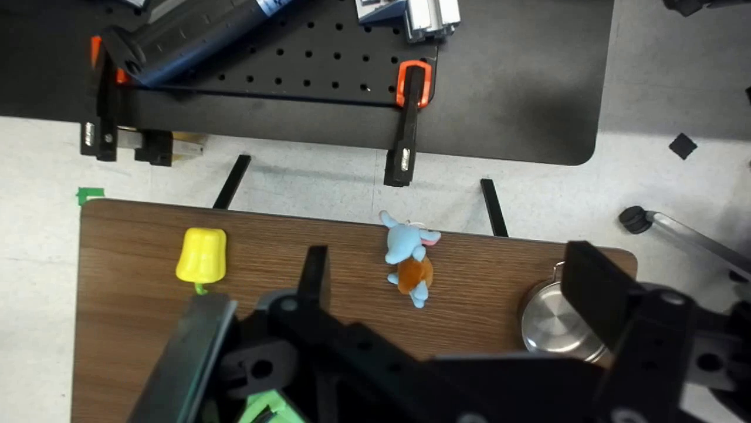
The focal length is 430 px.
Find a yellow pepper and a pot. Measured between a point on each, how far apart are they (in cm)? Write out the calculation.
Yellow pepper: at (201, 255), depth ≈ 46.2 cm
Pot: at (554, 324), depth ≈ 49.4 cm
Gap in the image plane ≈ 40.0 cm
Depth gap = 49.4 - 46.2 = 3.2 cm
Distance = √(gap in the image plane² + depth gap²) = √(40.0² + 3.2²) = 40.1 cm
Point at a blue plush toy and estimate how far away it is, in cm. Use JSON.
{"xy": [408, 250], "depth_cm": 47.0}
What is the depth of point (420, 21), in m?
0.364
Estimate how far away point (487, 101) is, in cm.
43.0
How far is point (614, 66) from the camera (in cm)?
125.6
